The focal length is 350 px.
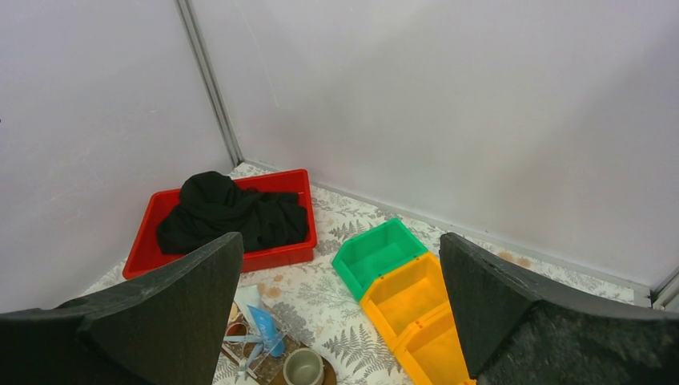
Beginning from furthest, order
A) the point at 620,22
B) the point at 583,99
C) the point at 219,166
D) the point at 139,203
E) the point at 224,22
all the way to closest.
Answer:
the point at 219,166
the point at 139,203
the point at 224,22
the point at 583,99
the point at 620,22

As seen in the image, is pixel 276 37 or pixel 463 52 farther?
pixel 276 37

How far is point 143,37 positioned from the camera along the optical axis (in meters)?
0.824

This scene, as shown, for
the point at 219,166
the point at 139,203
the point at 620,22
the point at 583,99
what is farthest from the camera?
the point at 219,166

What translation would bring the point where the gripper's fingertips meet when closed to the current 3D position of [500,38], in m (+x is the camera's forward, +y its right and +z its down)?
(0.437, 0.270, -0.289)

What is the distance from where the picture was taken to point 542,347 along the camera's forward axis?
2.87 inches

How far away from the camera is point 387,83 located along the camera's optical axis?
0.745m

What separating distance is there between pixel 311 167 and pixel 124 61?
53.2 centimetres

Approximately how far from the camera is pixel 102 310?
0.066 m

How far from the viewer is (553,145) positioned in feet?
2.134

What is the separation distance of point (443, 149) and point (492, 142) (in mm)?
106

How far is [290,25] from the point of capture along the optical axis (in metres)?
0.775

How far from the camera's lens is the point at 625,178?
2.045 ft

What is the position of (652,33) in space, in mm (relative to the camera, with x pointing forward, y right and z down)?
(490, 442, -233)

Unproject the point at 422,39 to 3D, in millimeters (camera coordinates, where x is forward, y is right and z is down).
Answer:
(653, 151, -297)

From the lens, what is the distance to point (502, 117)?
26.27 inches

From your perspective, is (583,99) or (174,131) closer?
(583,99)

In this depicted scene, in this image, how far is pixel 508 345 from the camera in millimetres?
88

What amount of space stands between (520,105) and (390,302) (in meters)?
0.466

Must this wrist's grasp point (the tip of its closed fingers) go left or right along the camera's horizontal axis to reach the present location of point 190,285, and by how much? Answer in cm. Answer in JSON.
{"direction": "left", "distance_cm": 4.3}

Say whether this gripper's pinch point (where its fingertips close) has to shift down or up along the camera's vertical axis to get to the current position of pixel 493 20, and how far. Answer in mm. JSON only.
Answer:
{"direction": "up", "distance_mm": 314}

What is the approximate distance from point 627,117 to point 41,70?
107.6 centimetres

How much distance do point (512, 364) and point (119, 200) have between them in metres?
1.008

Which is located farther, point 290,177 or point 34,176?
point 290,177

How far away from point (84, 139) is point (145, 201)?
0.231 m

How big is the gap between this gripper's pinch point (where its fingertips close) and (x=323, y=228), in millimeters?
767

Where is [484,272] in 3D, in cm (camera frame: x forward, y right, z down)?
(10.3, 4.2, 2.3)
